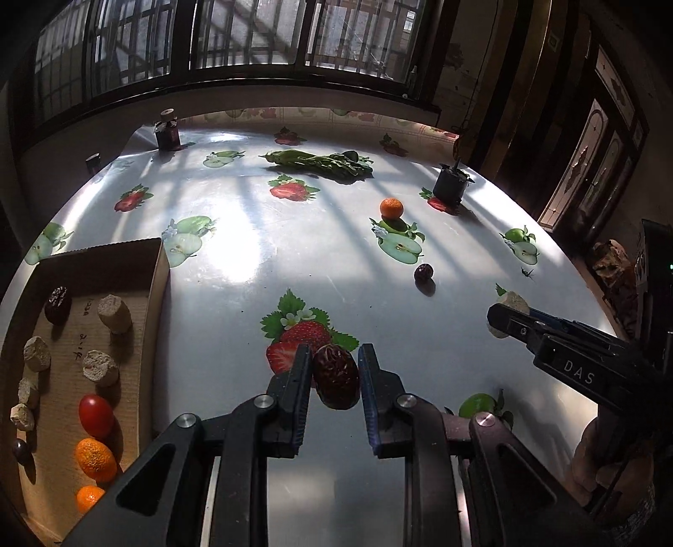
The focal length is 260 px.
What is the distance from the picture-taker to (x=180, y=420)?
62 mm

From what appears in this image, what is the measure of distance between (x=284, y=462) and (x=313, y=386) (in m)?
0.074

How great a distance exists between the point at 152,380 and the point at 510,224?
57.6cm

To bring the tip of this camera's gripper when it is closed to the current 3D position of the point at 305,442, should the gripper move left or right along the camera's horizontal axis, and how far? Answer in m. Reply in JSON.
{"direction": "left", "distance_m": 0.020}

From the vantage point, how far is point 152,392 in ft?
0.474

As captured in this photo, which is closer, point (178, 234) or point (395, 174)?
point (178, 234)

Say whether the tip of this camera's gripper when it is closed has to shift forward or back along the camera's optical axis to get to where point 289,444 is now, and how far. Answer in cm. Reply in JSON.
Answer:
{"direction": "back", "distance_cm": 6.5}

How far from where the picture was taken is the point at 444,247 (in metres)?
0.327

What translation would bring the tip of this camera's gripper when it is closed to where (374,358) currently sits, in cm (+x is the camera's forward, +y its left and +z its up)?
(-2.6, -1.7, 0.3)

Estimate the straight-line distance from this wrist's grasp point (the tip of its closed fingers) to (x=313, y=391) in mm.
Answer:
62

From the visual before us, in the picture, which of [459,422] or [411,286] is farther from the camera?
[411,286]

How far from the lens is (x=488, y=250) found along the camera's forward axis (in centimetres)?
34.7

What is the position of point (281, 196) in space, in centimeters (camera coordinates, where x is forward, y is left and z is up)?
(34.2, 7.5, 12.2)

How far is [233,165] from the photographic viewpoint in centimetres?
39.8

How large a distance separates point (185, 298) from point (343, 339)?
5.73 inches

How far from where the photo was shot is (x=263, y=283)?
0.767ft

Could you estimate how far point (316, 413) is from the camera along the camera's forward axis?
16.4 centimetres

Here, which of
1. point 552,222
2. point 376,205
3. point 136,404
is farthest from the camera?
point 552,222

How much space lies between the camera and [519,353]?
224 mm

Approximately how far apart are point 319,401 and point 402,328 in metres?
0.100

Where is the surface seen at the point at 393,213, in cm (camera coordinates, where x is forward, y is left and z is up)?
(33.6, -7.9, 9.5)

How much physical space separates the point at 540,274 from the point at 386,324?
12.46 inches

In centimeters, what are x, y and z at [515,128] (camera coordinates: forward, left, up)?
(88.4, -90.3, 78.0)

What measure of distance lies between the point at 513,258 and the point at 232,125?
66.3cm

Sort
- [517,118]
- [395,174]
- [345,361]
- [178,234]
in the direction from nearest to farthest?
[345,361], [178,234], [395,174], [517,118]

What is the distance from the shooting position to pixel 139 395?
0.113 meters

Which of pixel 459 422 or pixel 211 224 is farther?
pixel 211 224
